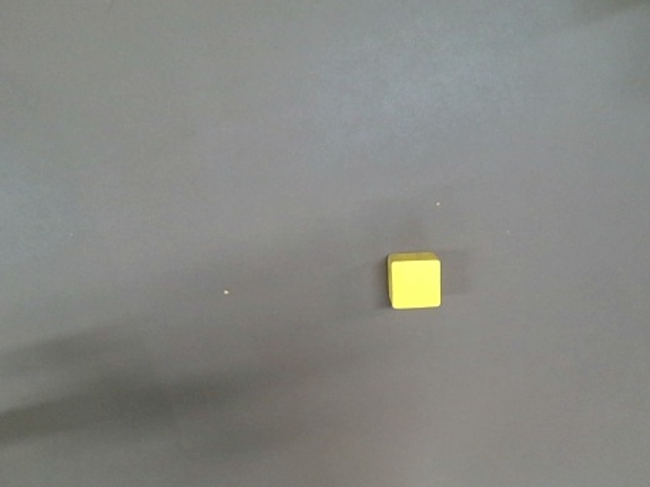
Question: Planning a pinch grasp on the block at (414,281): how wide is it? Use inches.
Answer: 2.1 inches

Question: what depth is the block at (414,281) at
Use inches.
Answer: 21.9 inches

